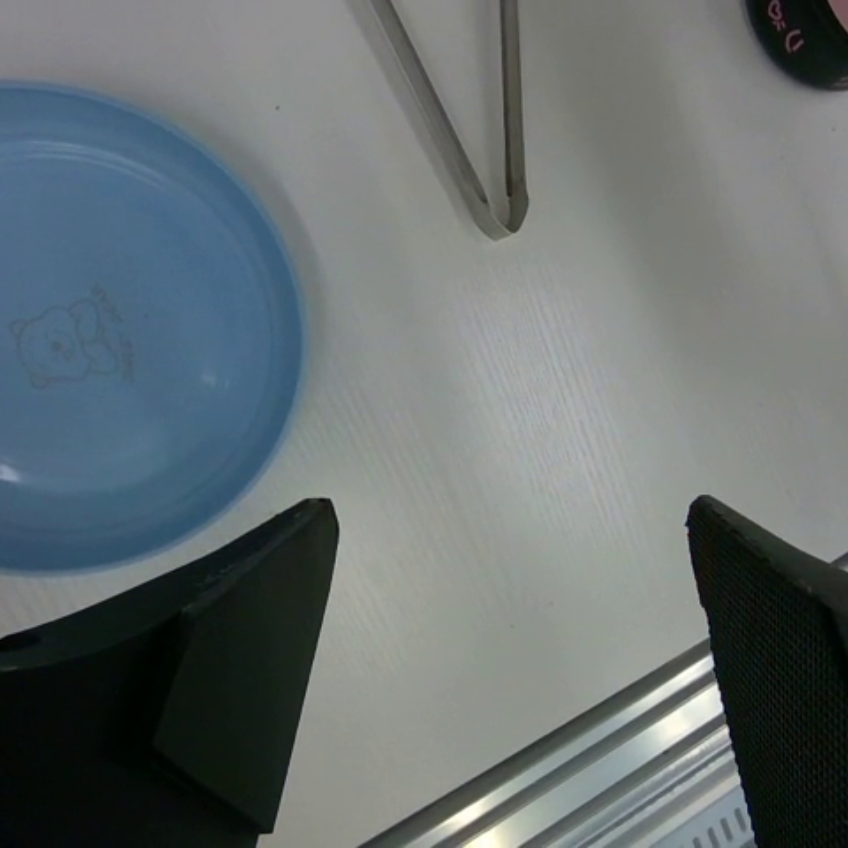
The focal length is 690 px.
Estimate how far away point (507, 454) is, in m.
0.370
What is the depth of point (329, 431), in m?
0.340
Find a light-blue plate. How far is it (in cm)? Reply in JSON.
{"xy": [117, 317], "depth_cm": 30.3}
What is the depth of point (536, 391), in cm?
37.2
